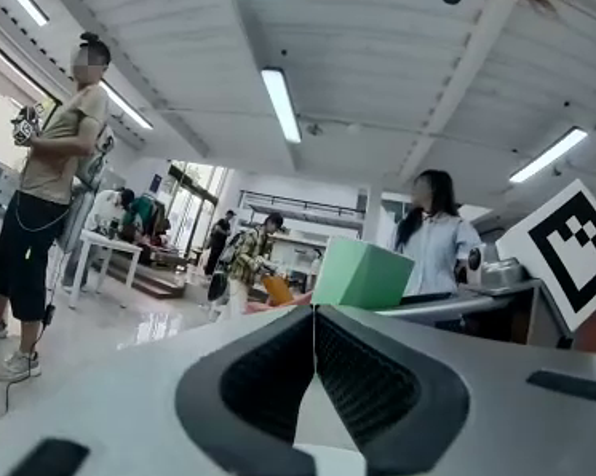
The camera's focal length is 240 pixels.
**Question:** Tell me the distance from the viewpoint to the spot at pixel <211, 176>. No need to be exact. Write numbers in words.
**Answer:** five hundred twenty-eight centimetres

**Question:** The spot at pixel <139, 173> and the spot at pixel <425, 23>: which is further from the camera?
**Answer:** the spot at pixel <139, 173>

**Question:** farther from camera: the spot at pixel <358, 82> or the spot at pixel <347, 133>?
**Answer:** the spot at pixel <347, 133>

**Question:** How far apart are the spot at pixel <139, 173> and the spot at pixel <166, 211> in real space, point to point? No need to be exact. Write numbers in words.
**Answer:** one hundred ten centimetres

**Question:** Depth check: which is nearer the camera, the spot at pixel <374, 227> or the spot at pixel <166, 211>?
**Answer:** the spot at pixel <374, 227>

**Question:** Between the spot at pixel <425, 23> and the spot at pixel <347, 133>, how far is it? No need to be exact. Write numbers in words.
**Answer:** one hundred eighty-six centimetres

